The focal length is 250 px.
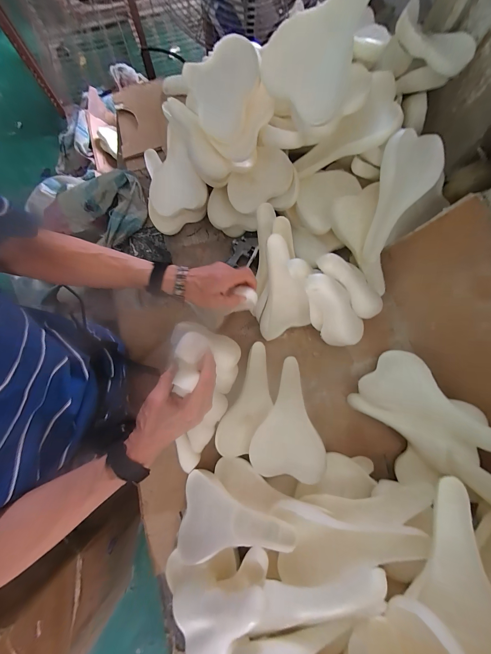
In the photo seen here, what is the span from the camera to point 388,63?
53.0 centimetres

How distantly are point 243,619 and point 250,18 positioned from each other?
1585 millimetres

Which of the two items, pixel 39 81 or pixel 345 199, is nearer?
pixel 345 199

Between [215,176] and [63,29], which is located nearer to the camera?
[215,176]

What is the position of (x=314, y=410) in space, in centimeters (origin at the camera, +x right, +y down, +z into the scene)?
(17.0, 20.6, 62.9)

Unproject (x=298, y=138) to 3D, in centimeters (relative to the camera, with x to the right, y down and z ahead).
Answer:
(11.2, -39.7, 53.5)

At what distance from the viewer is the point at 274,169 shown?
1.942 feet

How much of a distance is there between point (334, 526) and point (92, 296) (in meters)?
0.84

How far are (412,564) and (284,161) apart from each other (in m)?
0.84

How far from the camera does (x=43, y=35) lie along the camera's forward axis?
1.49 meters

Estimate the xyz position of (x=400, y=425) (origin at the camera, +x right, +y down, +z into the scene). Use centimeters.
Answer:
(34.1, 21.5, 55.9)

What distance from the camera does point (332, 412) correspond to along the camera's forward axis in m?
0.63

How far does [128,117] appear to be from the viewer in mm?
816

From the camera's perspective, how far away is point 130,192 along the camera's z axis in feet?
2.41

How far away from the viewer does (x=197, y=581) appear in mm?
488

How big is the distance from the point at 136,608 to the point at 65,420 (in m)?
1.50

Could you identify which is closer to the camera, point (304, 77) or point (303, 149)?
point (304, 77)

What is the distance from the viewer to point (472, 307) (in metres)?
0.53

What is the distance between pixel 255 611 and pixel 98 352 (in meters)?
0.47

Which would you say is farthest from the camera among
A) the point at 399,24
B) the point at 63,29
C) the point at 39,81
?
the point at 63,29

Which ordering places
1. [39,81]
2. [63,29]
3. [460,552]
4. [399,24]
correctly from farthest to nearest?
[63,29], [39,81], [399,24], [460,552]

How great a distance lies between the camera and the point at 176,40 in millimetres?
1738

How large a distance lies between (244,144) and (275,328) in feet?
1.38
